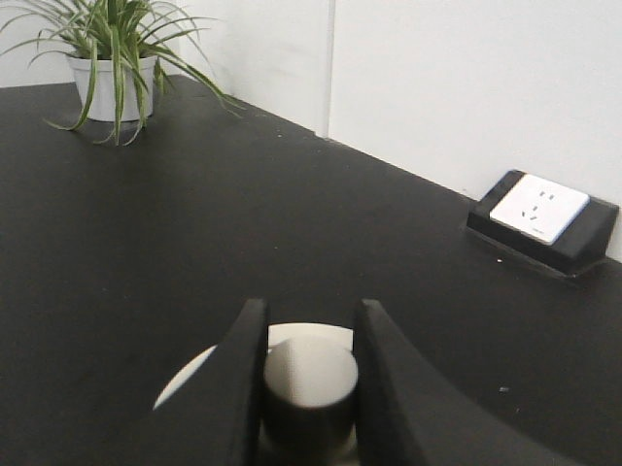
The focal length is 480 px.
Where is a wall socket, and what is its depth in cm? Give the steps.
Position in the image: (538, 208)
Edges: (508, 192), (571, 222)
Span in pixels = sqrt((571 - 508)^2 + (222 - 192)^2) = 70 px
Physical span: about 8.8 cm
Depth = focal length * physical span / span in pixels = 480 * 8.8 / 70 = 60.3 cm
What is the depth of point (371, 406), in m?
0.092
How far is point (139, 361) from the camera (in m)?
0.411
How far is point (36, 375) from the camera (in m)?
0.392
